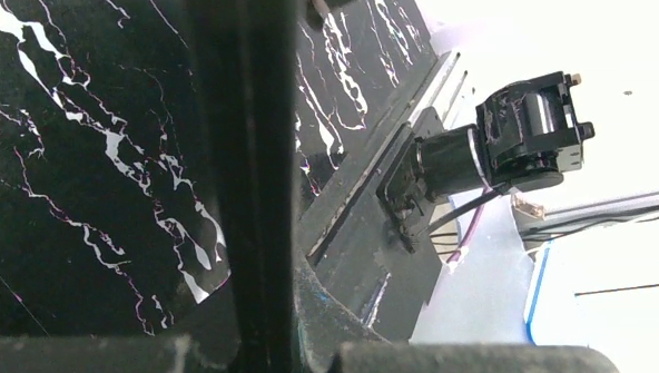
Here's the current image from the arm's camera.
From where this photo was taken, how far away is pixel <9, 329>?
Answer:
162 mm, roughly.
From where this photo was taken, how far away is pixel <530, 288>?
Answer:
749 mm, roughly.
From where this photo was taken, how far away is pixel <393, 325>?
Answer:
385 mm, roughly.
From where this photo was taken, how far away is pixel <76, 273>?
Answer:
188 mm, roughly.
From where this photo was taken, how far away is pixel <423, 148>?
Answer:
485 mm, roughly.
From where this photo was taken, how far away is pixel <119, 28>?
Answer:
237 mm, roughly.
